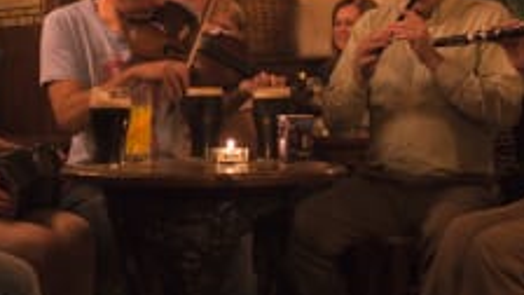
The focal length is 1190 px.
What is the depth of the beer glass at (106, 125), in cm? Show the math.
Edges: (107, 88), (103, 163)
Real size ~ 19.3 cm
Size in the image = sqrt((107 - 103)**2 + (163 - 88)**2) = 75 px
Depth = focal length * real size / size in the image = 1190 * 19.3 / 75 = 306.2 cm
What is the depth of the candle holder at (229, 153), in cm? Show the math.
Edges: (212, 153), (250, 153)
Real size ~ 9.7 cm
Size in the image = 250 - 212 = 38 px
Depth = focal length * real size / size in the image = 1190 * 9.7 / 38 = 303.8 cm
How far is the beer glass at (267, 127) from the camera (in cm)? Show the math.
Edges: (270, 86), (270, 160)
Real size ~ 20.0 cm
Size in the image = 160 - 86 = 74 px
Depth = focal length * real size / size in the image = 1190 * 20.0 / 74 = 321.6 cm
